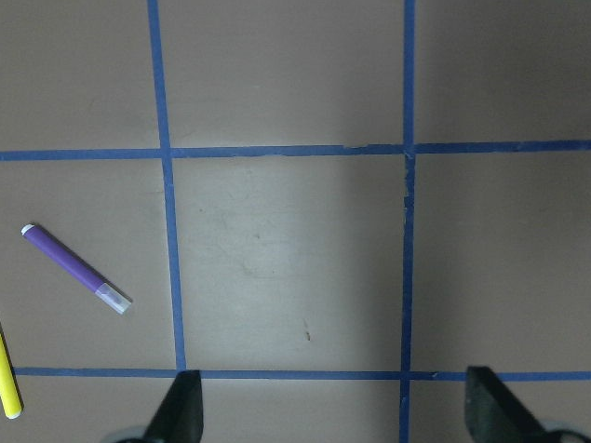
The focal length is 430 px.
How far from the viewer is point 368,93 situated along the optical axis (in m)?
0.412

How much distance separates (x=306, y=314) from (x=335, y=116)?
204 mm

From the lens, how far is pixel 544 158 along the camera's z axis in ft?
1.359

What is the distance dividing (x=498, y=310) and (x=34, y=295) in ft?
1.613

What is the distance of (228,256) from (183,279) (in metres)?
0.055

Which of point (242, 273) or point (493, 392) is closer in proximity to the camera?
point (493, 392)

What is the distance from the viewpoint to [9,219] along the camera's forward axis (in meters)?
0.454

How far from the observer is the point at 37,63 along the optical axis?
423 millimetres

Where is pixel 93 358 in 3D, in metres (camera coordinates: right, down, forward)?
(-0.223, 0.152, 0.477)

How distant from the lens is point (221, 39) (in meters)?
0.410

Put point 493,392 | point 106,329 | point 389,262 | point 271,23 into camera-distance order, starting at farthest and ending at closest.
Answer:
point 106,329 > point 389,262 > point 271,23 > point 493,392

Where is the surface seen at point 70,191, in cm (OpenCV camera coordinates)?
(-23.2, -3.1, 44.5)

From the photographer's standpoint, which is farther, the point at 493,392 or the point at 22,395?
the point at 22,395

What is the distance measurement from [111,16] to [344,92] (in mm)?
234

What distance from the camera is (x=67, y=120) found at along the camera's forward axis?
432 millimetres

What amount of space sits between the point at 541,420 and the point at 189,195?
445 millimetres

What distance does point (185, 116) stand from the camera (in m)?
0.425

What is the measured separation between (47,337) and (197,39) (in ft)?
1.170

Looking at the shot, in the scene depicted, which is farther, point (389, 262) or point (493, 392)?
point (389, 262)

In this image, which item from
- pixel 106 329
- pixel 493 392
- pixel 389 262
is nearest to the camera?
pixel 493 392

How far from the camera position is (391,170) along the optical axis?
1.391 feet

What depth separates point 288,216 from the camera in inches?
17.22

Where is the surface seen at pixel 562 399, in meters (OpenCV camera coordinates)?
(0.286, 0.191, 0.457)
